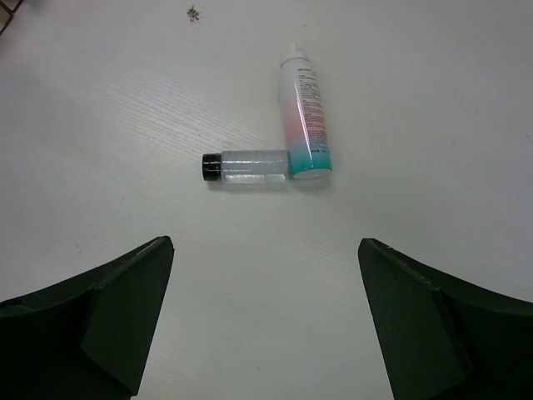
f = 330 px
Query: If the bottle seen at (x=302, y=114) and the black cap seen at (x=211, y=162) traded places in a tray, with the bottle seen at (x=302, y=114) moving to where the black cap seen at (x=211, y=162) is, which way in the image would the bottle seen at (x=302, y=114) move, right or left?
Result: Left
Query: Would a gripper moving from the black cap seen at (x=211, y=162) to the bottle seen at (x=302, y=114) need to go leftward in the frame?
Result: No
